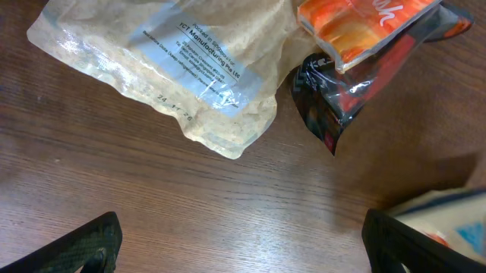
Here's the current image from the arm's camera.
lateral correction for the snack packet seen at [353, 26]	right
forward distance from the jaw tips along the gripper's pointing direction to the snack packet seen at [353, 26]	8.0 cm
